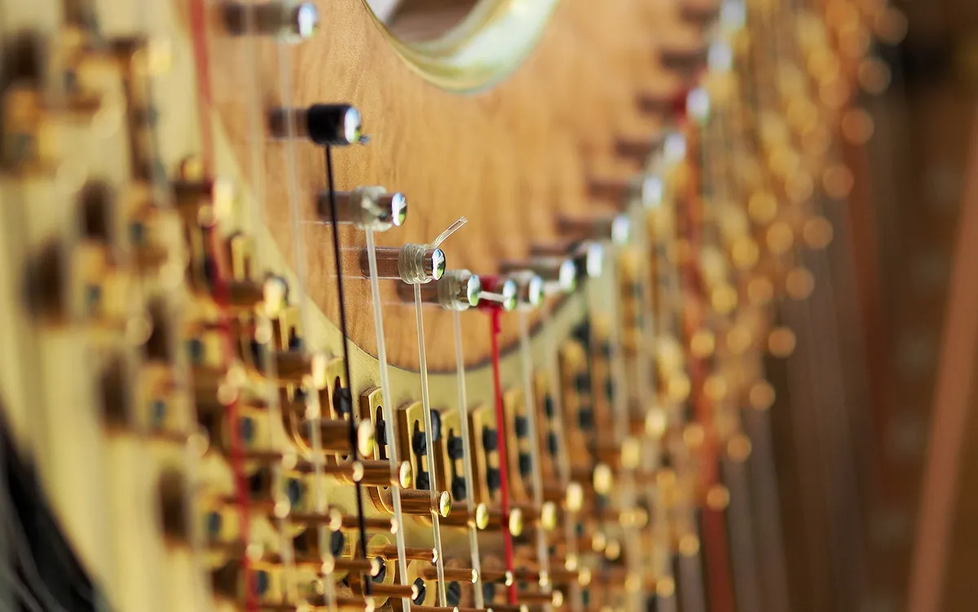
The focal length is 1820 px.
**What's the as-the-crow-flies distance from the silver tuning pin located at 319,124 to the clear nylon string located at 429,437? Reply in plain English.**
Straight-line distance, the silver tuning pin located at 319,124 to the clear nylon string located at 429,437: 3.6 inches.

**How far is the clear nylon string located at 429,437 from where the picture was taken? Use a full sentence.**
The camera is separated from the clear nylon string located at 429,437 by 19.5 inches.

